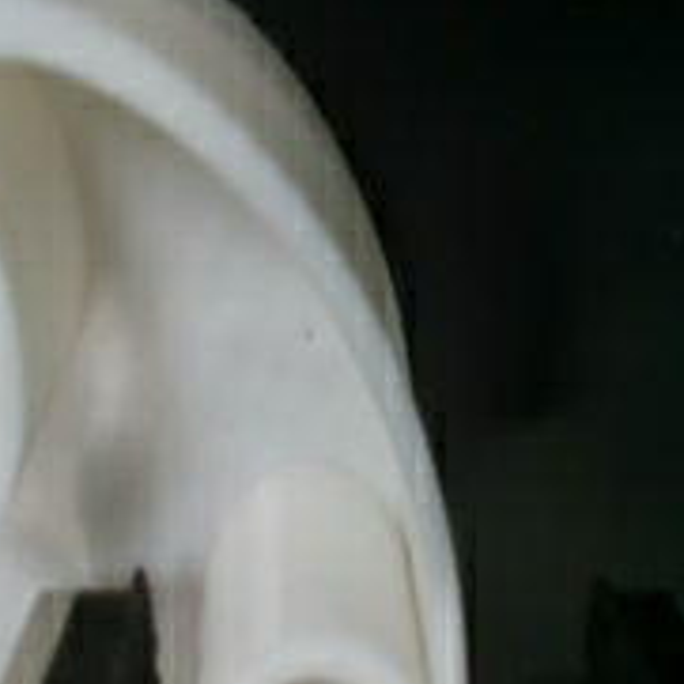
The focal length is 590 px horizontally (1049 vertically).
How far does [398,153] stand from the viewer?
87mm

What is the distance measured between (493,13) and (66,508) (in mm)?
74

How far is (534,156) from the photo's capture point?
89mm

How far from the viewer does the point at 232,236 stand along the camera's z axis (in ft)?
0.266

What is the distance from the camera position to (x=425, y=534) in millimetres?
70

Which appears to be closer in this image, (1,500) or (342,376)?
(1,500)

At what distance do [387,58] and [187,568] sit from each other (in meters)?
0.053

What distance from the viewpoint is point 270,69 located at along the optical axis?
7.8cm

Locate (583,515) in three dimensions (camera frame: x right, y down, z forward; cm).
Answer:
(4.2, 1.7, 10.5)

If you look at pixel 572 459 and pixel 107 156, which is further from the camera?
pixel 572 459

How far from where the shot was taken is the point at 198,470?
8.9 centimetres

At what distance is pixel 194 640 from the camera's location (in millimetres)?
95

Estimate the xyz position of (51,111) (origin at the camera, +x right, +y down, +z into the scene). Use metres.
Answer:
(-0.036, -0.016, 0.074)

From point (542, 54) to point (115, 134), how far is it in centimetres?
5.9

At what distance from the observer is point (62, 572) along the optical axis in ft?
0.298

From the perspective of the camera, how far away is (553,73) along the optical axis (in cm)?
8.7

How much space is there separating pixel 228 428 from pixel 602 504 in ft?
0.212

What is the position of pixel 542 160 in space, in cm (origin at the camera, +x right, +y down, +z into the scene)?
(3.0, -1.5, 9.0)

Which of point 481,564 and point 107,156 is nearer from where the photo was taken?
point 107,156

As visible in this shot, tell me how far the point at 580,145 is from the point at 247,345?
0.052 metres

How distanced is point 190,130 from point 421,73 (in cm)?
4.1
